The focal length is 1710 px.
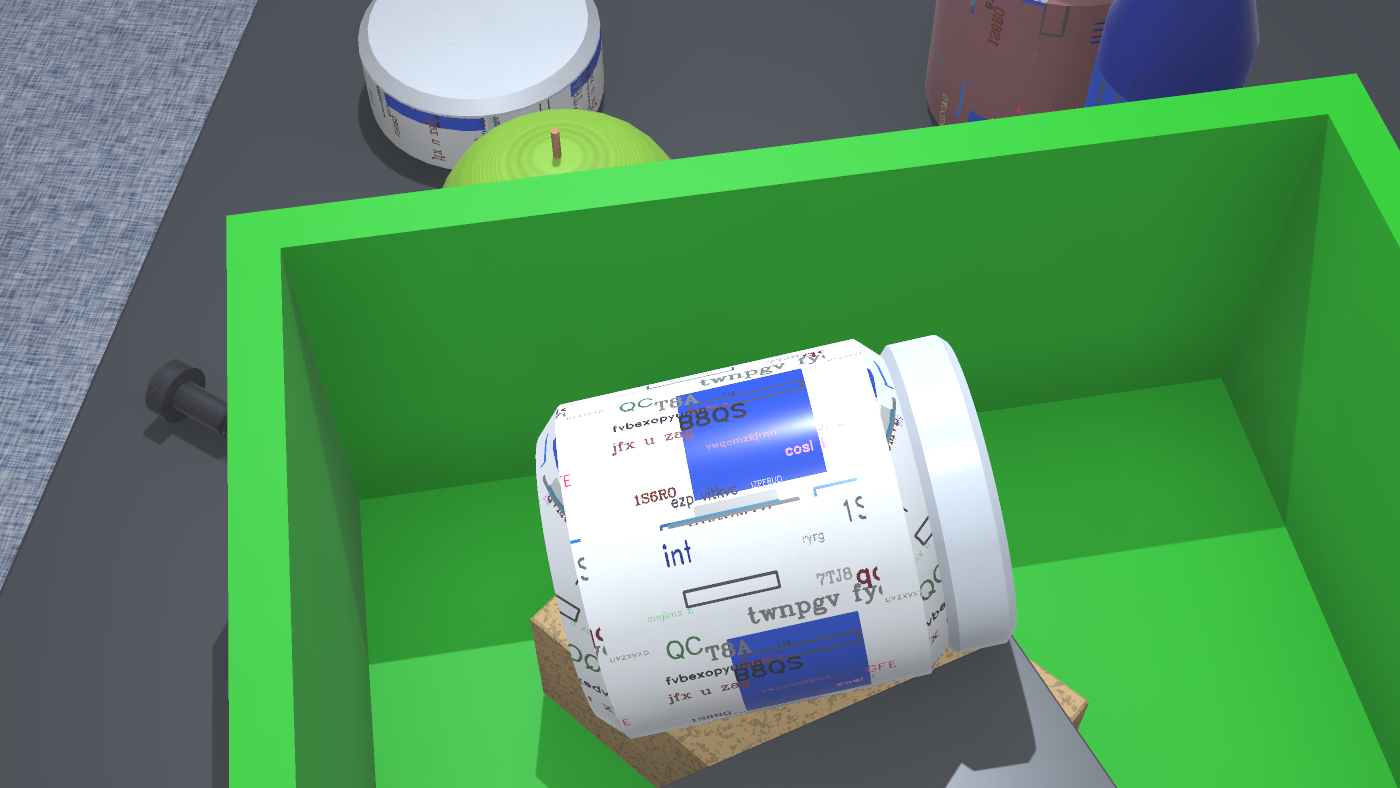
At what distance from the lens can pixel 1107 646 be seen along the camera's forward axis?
0.489 metres

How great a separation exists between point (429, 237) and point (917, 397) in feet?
0.460

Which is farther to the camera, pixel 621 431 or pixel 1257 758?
pixel 1257 758

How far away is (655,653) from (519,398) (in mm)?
153

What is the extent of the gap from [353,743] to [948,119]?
11.97 inches

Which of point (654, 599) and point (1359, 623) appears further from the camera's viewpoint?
point (1359, 623)

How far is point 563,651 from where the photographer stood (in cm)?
44.4

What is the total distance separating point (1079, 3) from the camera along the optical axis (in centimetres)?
53.5

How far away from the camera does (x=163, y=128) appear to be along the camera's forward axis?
1.697 meters

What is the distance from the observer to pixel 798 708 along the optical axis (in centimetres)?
43.0

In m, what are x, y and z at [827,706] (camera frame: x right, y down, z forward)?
(0.032, 0.079, 0.430)

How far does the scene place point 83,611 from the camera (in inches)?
19.75

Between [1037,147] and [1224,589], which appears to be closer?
[1037,147]

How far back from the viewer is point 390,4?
60.4 centimetres

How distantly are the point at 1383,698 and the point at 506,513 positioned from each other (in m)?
0.254

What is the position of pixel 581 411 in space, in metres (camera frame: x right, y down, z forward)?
(-0.026, 0.004, 0.376)

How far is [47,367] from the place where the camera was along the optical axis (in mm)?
1524
